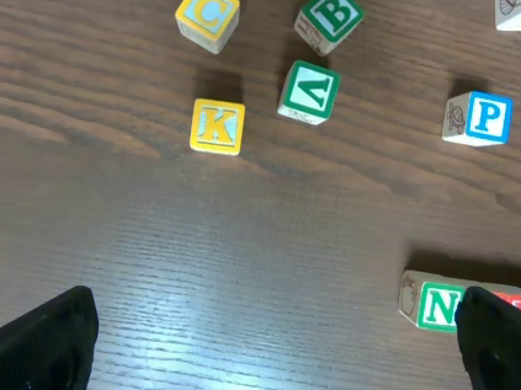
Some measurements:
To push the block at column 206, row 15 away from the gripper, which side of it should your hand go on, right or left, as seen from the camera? Right.
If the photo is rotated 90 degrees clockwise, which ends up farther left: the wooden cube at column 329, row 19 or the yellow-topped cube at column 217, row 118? The yellow-topped cube.
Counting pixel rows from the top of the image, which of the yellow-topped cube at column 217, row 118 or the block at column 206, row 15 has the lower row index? The block.
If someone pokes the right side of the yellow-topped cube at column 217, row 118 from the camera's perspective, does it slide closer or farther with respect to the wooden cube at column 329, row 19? Farther.
